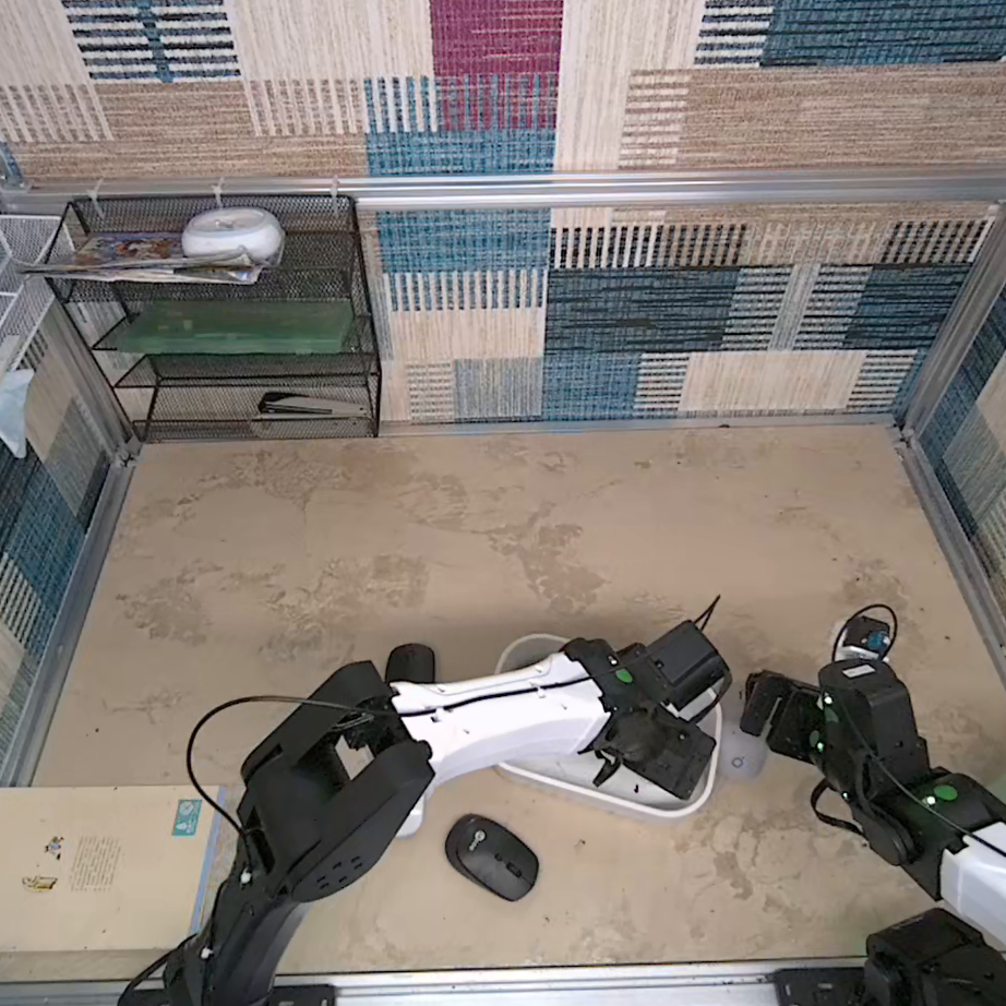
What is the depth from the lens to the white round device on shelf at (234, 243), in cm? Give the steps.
Edge pixels: (183, 243), (284, 243)
True span ≈ 10.8 cm
Span in the image = 284 − 183 = 101 px
Focal length ≈ 830 px
Distance from the camera = focal length × true span / span in the image = 830 × 10.8 / 101 = 88.8 cm
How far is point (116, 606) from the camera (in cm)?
104.5
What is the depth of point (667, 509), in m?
1.13
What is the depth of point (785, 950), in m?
0.80
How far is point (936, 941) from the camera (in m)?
0.66
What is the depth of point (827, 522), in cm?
112.6
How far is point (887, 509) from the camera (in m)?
1.14
